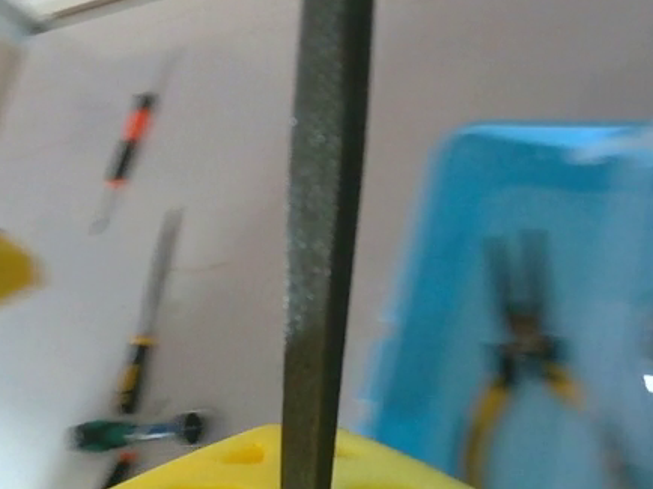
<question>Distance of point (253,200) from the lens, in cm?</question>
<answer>About 46.2 centimeters.</answer>
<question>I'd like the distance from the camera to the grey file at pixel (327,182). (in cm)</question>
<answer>About 5.0 centimeters.</answer>
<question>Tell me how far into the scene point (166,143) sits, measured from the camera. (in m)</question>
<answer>About 0.543 meters.</answer>
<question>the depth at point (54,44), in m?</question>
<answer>About 0.732 meters.</answer>
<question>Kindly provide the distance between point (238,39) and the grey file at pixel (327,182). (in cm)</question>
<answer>About 52.4 centimeters.</answer>
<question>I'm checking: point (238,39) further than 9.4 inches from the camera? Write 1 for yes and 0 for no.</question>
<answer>1</answer>
